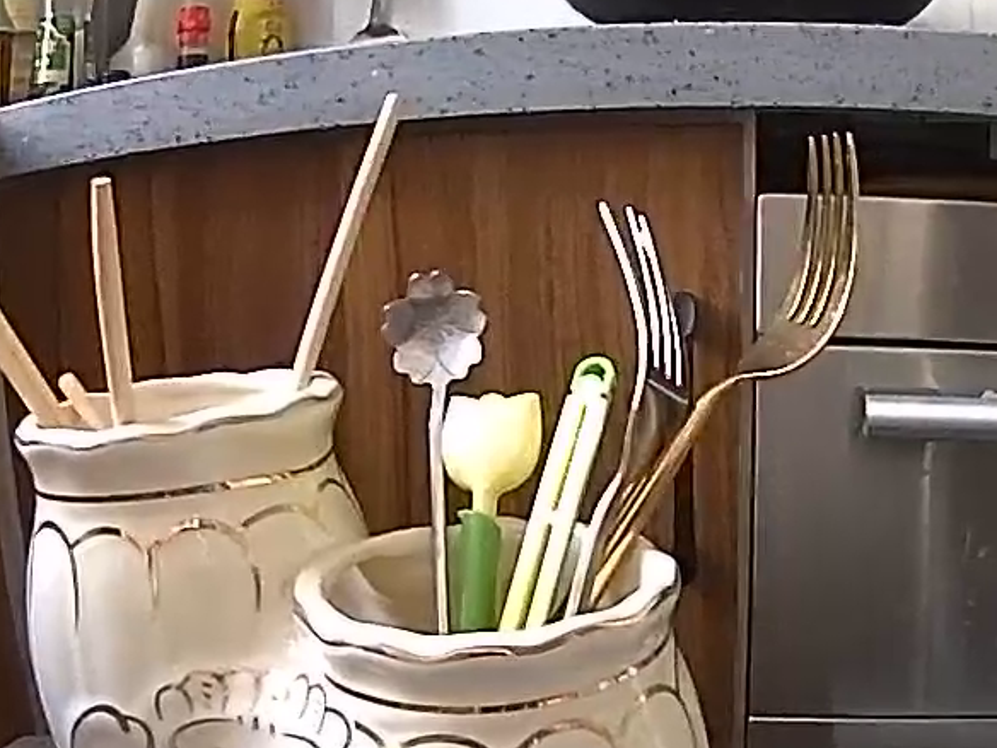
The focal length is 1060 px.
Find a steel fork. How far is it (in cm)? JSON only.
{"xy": [661, 364], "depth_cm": 23.4}
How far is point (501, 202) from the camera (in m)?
0.528
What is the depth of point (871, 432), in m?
0.505
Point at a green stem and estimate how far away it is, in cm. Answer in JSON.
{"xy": [478, 576], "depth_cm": 24.2}
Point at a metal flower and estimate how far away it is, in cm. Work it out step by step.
Pixel: (432, 337)
Endpoints: (429, 384), (437, 270)
Apparent size = sqrt((437 - 429)**2 + (384 - 270)**2) = 114 px
Real size ~ 3.0 cm
Distance from the camera = focal length * real size / apparent size = 1060 * 3.0 / 114 = 27.9 cm
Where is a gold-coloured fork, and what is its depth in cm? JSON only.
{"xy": [813, 260], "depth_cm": 23.6}
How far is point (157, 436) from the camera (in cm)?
20.5
